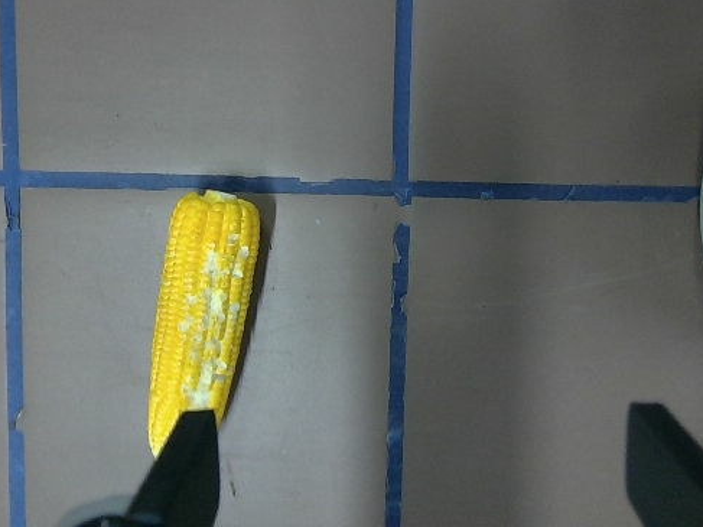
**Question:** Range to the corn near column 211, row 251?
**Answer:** 13.4 inches

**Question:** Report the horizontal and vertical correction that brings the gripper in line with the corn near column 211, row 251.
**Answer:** left by 3.6 inches, up by 0.1 inches

